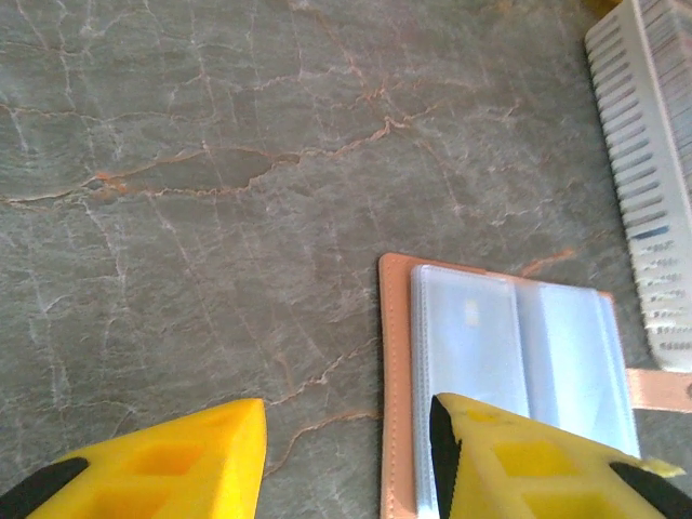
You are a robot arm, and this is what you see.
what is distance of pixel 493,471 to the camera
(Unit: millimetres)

61

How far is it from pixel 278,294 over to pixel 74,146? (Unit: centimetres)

8.2

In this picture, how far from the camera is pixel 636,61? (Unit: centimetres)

27.4

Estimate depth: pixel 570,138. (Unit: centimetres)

27.5

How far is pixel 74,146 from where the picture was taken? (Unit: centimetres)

13.4

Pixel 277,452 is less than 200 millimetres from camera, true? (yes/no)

yes

